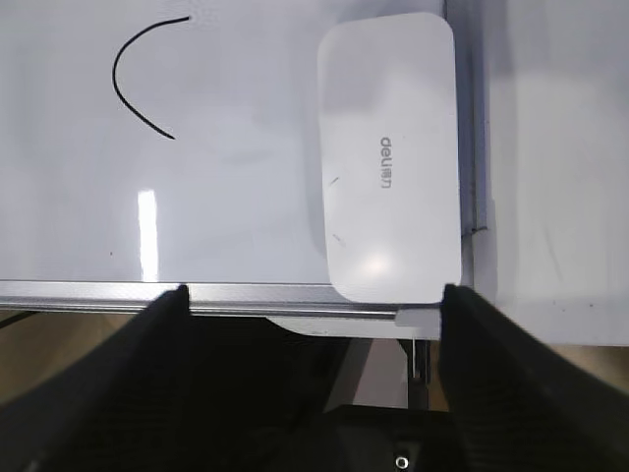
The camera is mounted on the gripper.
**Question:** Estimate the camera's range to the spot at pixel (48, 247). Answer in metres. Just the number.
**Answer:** 0.301

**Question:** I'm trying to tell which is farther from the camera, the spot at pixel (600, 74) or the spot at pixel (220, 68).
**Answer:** spot at pixel (220, 68)

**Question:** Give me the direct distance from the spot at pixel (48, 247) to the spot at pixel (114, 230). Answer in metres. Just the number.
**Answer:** 0.048

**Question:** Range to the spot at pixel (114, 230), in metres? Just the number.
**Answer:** 0.290

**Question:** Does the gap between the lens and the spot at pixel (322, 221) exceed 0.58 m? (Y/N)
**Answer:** N

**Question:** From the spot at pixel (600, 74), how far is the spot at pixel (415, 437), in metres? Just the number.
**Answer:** 0.208

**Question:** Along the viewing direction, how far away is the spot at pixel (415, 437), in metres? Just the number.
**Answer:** 0.268

